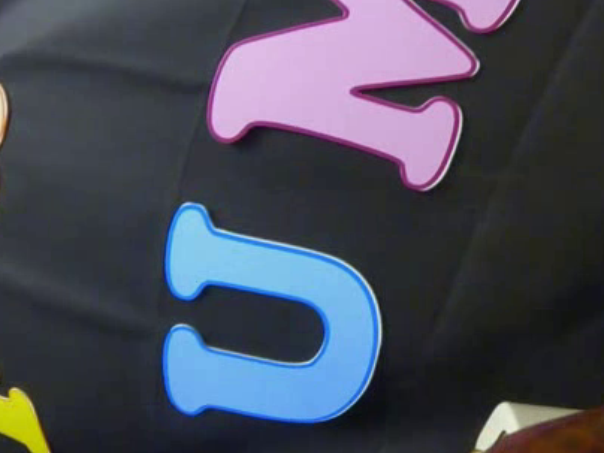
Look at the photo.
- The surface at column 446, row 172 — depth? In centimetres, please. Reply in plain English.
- About 52.3 centimeters from the camera.
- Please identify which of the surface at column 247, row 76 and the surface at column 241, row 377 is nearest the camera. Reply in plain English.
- I'd say the surface at column 247, row 76.
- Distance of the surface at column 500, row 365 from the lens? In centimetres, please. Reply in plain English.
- Looks like 56.6 centimeters.
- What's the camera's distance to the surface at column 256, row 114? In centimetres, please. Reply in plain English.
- About 54.3 centimeters from the camera.
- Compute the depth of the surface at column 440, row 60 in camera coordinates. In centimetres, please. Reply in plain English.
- 49.3 centimeters or so.
